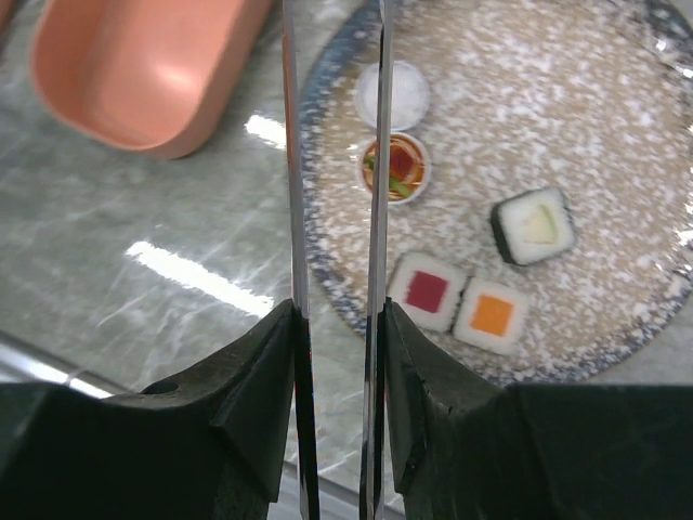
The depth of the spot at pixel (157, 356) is 289 millimeters.
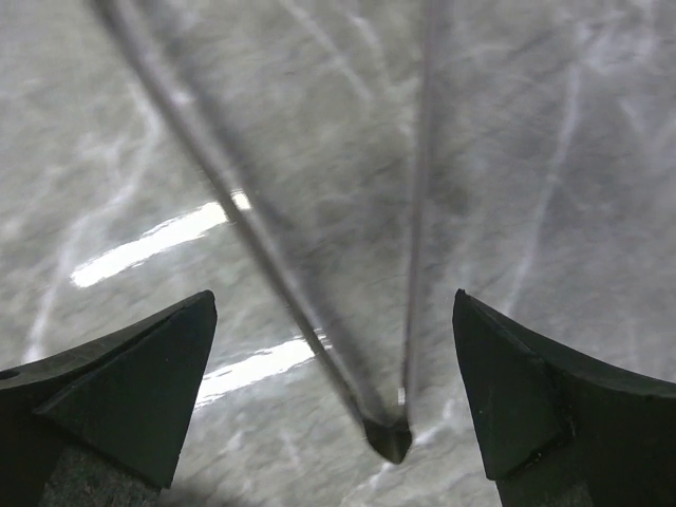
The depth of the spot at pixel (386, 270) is 183 millimeters.
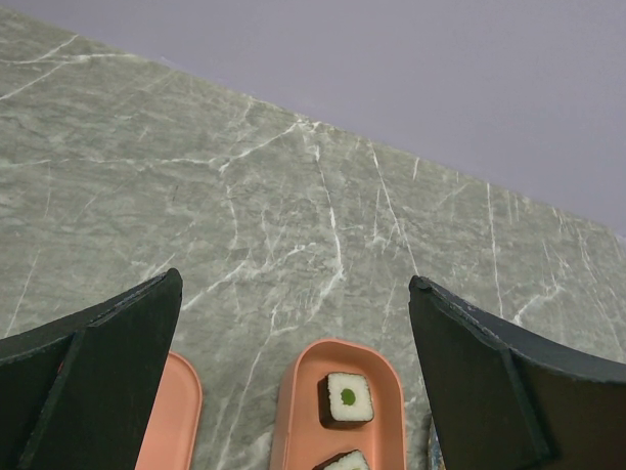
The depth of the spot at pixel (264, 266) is 414 millimeters.
